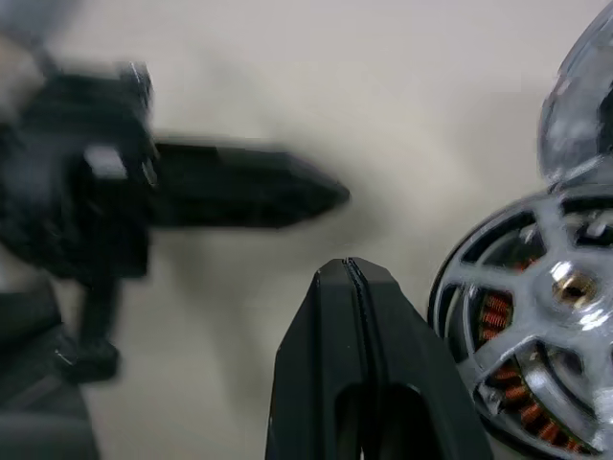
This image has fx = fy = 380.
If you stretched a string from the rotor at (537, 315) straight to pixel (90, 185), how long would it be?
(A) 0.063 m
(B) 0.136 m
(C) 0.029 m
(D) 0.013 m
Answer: B
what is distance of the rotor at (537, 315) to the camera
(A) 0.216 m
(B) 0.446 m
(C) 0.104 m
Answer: C
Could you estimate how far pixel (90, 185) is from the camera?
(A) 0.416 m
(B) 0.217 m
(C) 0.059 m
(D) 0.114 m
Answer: D
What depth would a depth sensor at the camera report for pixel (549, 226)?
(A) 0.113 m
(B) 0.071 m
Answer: A
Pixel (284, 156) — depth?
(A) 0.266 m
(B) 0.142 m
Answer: B
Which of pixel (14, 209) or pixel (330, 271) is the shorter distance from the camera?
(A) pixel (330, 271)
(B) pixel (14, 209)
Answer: A
